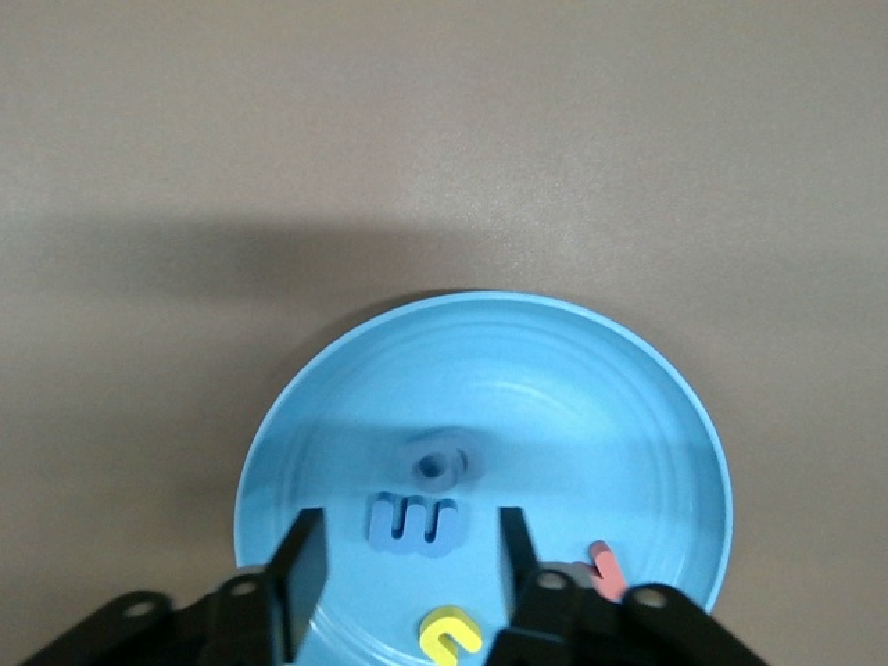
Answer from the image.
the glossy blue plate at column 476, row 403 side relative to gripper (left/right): right
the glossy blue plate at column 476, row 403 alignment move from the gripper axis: right by 2.4 centimeters, then up by 2.4 centimeters
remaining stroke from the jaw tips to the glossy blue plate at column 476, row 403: 6.5 centimeters
